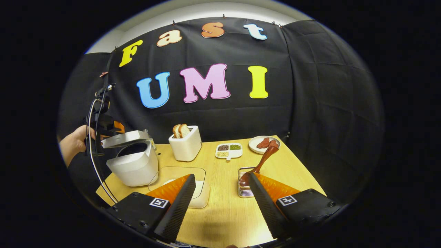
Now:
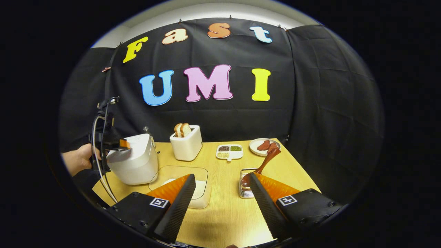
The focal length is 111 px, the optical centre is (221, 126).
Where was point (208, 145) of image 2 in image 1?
[207, 145]
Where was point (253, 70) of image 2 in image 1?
[249, 68]
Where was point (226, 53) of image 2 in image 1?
[222, 52]
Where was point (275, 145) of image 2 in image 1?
[274, 142]
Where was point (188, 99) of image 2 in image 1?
[185, 100]
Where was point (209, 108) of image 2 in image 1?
[207, 108]
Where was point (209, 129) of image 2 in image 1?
[208, 129]
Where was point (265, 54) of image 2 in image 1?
[261, 51]
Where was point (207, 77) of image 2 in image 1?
[203, 77]
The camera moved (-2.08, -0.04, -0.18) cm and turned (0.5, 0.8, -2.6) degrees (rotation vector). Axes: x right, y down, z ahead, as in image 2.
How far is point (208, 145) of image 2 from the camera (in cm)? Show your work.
Match in image 1: (207, 145)
Lens distortion: small
Corrected for the turn = (207, 145) rotated by (-0.5, -0.8, 2.6) degrees = (205, 145)
Parallax in x = 205 - 208 = -3 px, too small to triangulate
Depth by eye: about 75.1 cm
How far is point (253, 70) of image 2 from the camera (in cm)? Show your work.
Match in image 1: (249, 68)
Lens distortion: too large to triangulate
Depth by eye: about 74.2 cm
